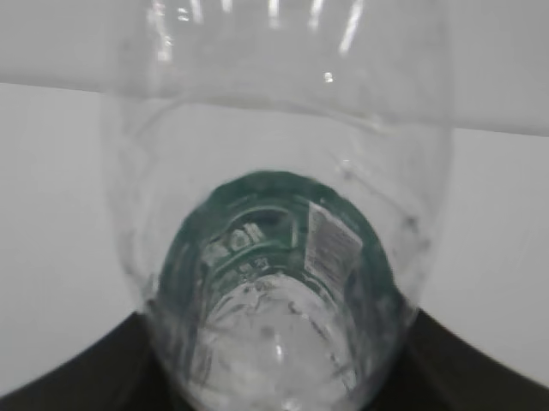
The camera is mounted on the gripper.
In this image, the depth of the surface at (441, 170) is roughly 42 centimeters.
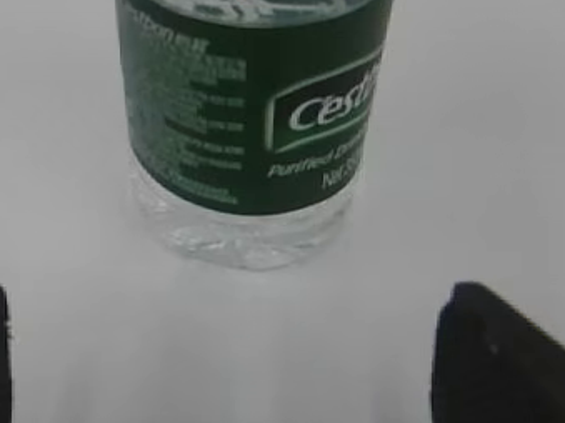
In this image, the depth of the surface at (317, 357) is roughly 19 centimeters.
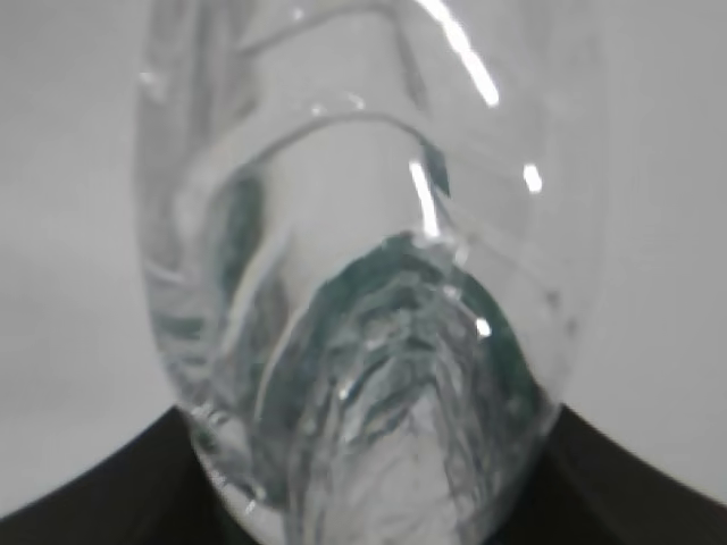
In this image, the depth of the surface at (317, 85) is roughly 37 centimeters.
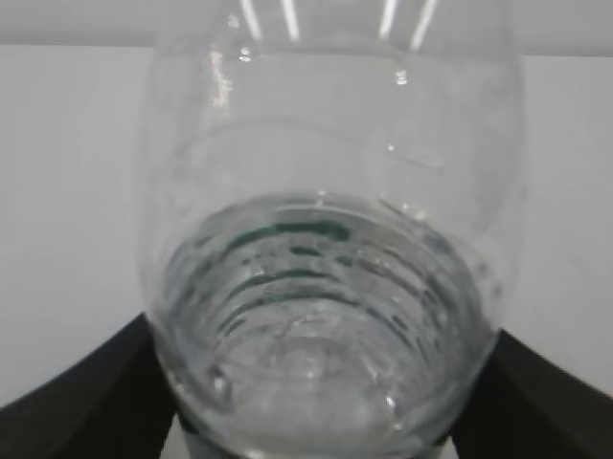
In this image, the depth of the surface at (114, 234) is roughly 22 centimeters.
